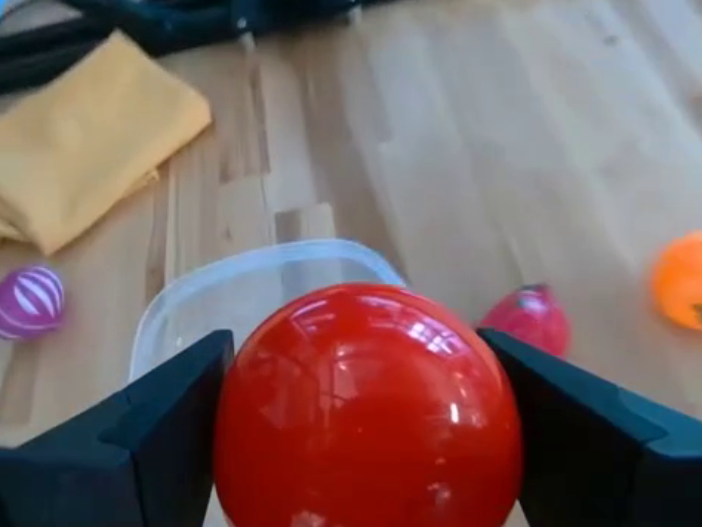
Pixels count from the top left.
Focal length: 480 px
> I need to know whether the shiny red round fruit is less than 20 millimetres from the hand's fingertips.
nope
